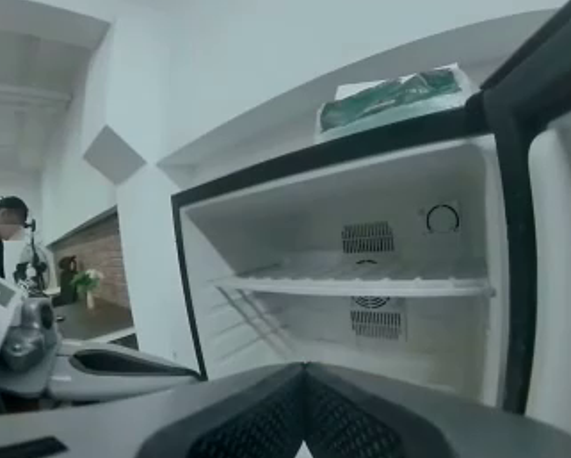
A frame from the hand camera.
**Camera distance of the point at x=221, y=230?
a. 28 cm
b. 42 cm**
b. 42 cm

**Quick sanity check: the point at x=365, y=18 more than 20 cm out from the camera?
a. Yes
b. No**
a. Yes

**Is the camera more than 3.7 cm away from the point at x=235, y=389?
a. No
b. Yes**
b. Yes

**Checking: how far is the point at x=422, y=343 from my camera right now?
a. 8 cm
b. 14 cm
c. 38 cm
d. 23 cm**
c. 38 cm

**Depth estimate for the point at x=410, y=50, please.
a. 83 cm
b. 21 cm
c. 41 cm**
c. 41 cm

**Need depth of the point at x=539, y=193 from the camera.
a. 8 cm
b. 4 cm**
a. 8 cm

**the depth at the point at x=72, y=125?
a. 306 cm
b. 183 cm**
b. 183 cm

